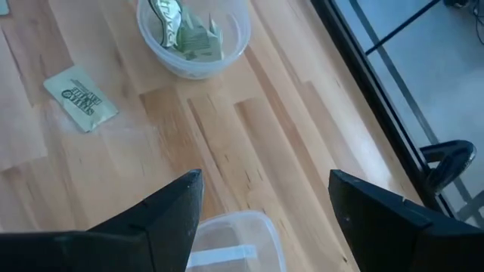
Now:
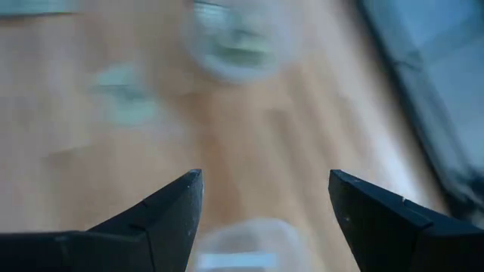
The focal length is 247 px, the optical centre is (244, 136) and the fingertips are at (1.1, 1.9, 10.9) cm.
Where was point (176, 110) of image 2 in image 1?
[138, 110]
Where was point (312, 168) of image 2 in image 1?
[284, 155]
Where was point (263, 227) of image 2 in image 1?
[241, 220]
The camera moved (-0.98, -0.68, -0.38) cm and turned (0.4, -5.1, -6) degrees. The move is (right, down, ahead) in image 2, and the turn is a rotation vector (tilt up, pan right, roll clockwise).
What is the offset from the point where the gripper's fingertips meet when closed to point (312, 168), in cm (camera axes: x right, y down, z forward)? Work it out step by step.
Same point in image 1: (284, 155)
Lens distortion: small
Corrected for the turn = (284, 155) rotated by (-0.4, 5.1, 6) degrees = (305, 162)
Shift in x = 305 - 312 = -7 px, too small to triangulate
Depth by eye: about 27.7 cm
Right of the camera = (x - centre x) * depth / focal length = (312 - 244) * 27.7 / 247 = 7.6 cm
Down from the camera = (y - centre y) * depth / focal length = (168 - 136) * 27.7 / 247 = 3.6 cm
Offset = (right, down, depth) - fingertips = (7.6, 3.6, 27.7) - (1.1, 1.9, 10.9) = (6.5, 1.7, 16.8) cm
Between the fingers? no
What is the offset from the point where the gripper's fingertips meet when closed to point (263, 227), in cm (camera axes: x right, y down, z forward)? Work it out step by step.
Same point in image 1: (241, 220)
Lens distortion: small
Corrected for the turn = (241, 220) rotated by (-0.4, 5.1, 6) degrees = (254, 222)
Shift in x = 254 - 263 = -9 px, too small to triangulate
Depth by eye: about 24.6 cm
Right of the camera = (x - centre x) * depth / focal length = (263 - 244) * 24.6 / 247 = 1.9 cm
Down from the camera = (y - centre y) * depth / focal length = (227 - 136) * 24.6 / 247 = 9.1 cm
Offset = (right, down, depth) - fingertips = (1.9, 9.1, 24.6) - (1.1, 1.9, 10.9) = (0.8, 7.2, 13.7) cm
Between the fingers? no
